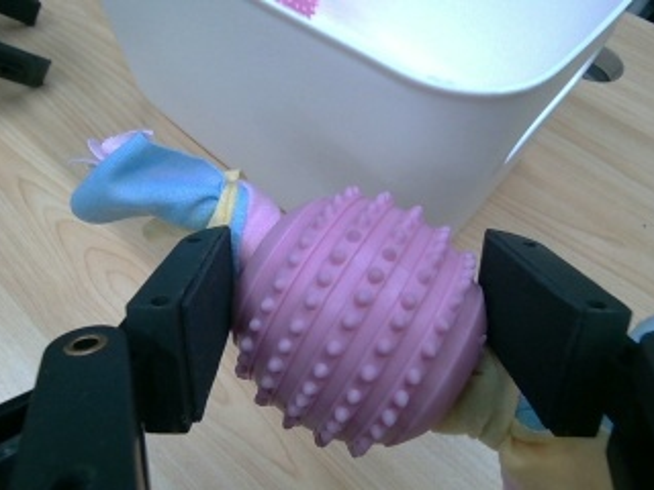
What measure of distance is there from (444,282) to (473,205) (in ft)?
0.44

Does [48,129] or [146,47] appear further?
[48,129]

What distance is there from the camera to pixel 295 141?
199mm

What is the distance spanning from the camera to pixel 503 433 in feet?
0.31

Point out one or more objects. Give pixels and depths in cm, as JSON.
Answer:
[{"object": "ball", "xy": [362, 321], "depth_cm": 8.6}]

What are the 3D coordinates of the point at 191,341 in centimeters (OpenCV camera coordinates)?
(-2.2, 1.6, 7.2)

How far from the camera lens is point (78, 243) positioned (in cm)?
26.3

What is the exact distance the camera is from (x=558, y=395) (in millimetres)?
74

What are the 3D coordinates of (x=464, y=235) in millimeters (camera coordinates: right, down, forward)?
(86, -6, 278)

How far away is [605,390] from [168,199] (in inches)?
4.03

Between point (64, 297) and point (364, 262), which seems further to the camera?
point (64, 297)

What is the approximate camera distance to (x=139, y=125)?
1.014ft

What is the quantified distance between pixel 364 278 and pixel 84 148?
11.04 inches

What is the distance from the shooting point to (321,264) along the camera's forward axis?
9.0 centimetres

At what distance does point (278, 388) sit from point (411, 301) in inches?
1.31

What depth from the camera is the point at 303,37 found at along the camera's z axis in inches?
5.65

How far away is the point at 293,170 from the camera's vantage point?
0.739ft

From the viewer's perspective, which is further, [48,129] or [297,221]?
[48,129]
